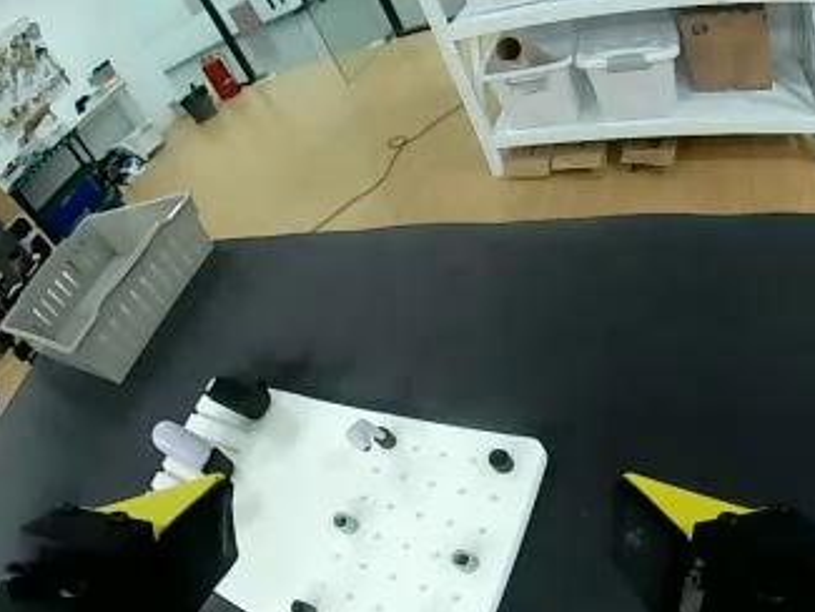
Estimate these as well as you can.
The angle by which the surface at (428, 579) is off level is 1°.
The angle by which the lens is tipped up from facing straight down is 49°.
